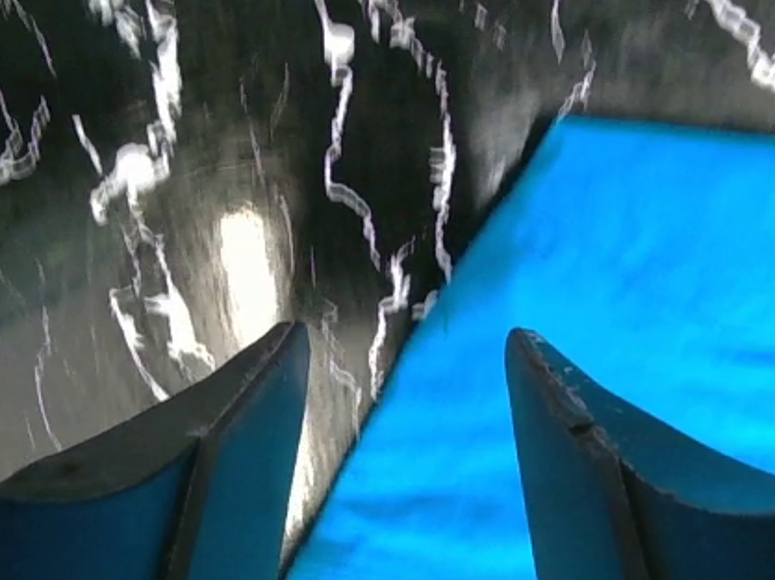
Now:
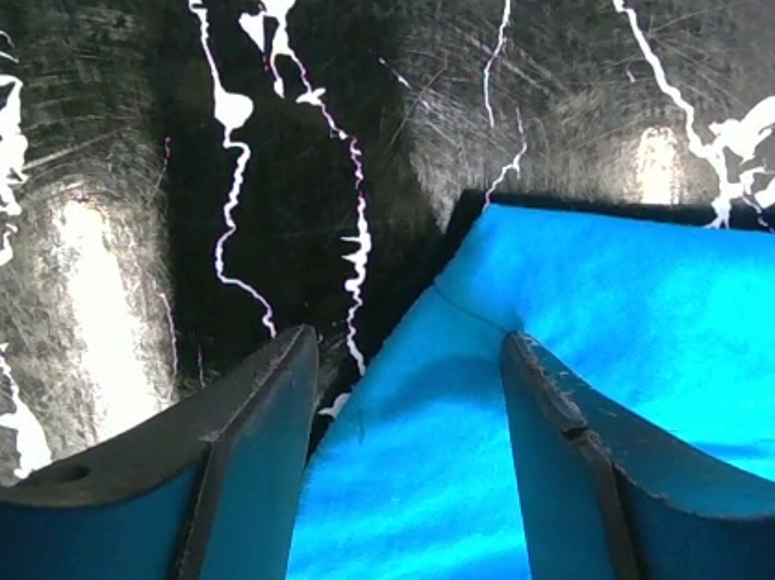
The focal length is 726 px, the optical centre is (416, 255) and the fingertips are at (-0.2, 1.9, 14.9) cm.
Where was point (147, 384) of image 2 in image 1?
[270, 277]
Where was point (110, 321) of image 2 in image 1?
[242, 222]
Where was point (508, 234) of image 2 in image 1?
[576, 151]
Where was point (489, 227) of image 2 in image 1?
[557, 145]
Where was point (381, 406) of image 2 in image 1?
[463, 298]
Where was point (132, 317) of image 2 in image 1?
[259, 220]
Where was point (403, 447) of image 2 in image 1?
[482, 342]
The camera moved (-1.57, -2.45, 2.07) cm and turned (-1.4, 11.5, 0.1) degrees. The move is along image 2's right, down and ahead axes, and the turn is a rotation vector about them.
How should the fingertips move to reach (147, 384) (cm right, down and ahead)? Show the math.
Match in image 1: (270, 277)
Lens distortion: small
With the camera's turn undone = (270, 277) rotated by (1.4, -11.5, -0.1) degrees = (110, 260)
Disparity in y = 260 - 384 = -124 px
Pixels from centre = 260 - 255 = 5 px
Depth = (focal length * move down - pixels from centre * move ahead) / disparity = (726 * (-2.45) - 5 * 2.07) / (-124) = (-1778.7 - 10.35) / (-124) = -1789.05 / (-124) = 14.4 cm
Right of the camera = (x - centre x) * depth / focal length = (147 - 416) * 14.4 / 726 = -5.3 cm
Down from the camera = (y - centre y) * depth / focal length = (384 - 255) * 14.4 / 726 = 2.6 cm
From the fingertips = (right, down, depth) - fingertips = (-5.3, 2.6, 14.4) - (-0.2, 1.9, 14.9) = (-5.1, 0.7, -0.5) cm
Between the fingers? no
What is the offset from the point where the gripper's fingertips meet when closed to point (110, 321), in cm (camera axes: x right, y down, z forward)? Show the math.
Match in image 1: (242, 222)
Lens distortion: small
With the camera's turn undone = (242, 222) rotated by (1.4, -11.5, -0.1) degrees = (77, 202)
Disparity in y = 202 - 321 = -119 px
Pixels from centre = 202 - 255 = -53 px
Depth = (focal length * move down - pixels from centre * move ahead) / disparity = (726 * (-2.45) - (-53) * 2.07) / (-119) = (-1778.7 - (-109.71)) / (-119) = -1668.99 / (-119) = 14.0 cm
Right of the camera = (x - centre x) * depth / focal length = (110 - 416) * 14.0 / 726 = -5.9 cm
Down from the camera = (y - centre y) * depth / focal length = (321 - 255) * 14.0 / 726 = 1.3 cm
From the fingertips = (right, down, depth) - fingertips = (-5.9, 1.3, 14.0) - (-0.2, 1.9, 14.9) = (-5.7, -0.6, -0.9) cm
Between the fingers? no
